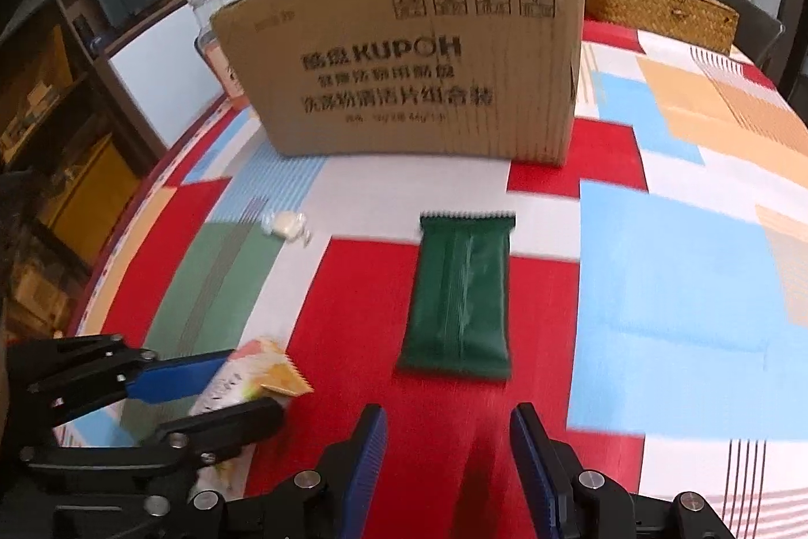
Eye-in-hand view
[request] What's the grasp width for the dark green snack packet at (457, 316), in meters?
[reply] 0.048 meters
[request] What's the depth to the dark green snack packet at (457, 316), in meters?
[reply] 0.171 meters
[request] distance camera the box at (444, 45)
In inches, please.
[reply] 6.0 inches
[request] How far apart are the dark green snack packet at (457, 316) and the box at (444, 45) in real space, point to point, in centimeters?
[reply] 14.8 centimeters
